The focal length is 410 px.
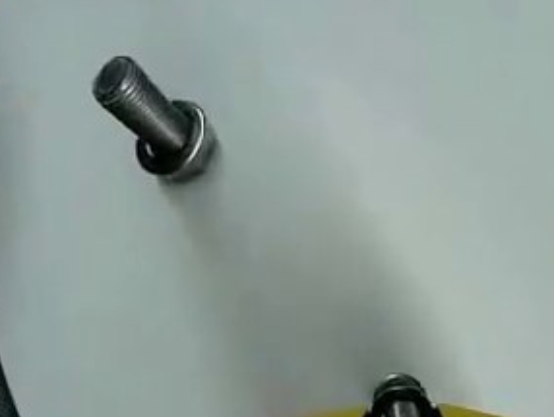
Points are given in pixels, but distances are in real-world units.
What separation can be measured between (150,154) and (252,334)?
8.9 cm

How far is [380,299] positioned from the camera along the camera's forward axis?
0.15 metres

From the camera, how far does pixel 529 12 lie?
16.8 centimetres

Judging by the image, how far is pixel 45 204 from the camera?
21.1 cm

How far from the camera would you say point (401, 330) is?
5.67 inches

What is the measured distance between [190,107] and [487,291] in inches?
5.76

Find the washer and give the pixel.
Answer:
(401,414)

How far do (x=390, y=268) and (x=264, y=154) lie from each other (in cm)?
7.4

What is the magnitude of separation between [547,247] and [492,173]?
38 mm

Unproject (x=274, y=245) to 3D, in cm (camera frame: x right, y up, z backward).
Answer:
(-0.1, -1.5, -16.7)

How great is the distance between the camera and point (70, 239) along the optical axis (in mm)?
198

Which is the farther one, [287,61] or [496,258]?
[287,61]

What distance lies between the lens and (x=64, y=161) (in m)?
0.21

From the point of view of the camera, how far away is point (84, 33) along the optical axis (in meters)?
0.25

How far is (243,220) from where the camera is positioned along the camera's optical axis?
0.17 meters

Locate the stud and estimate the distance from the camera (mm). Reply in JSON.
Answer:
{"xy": [148, 115], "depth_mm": 149}

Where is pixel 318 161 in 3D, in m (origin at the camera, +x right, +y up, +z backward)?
(0.017, 0.020, -0.172)

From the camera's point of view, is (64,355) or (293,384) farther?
(64,355)

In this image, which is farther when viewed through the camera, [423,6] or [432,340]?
[423,6]
